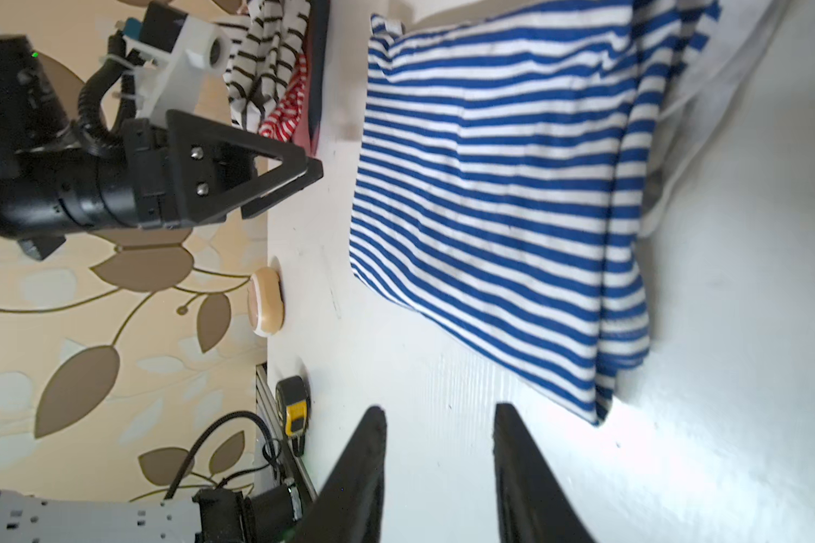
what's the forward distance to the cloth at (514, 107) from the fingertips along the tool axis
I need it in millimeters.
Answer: Around 122 mm forward.
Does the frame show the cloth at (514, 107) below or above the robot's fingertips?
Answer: The cloth at (514, 107) appears above the robot's fingertips in the frame.
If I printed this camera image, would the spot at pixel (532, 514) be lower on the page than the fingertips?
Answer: Yes.
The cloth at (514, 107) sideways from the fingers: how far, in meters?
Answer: 0.040 m to the right, more or less.
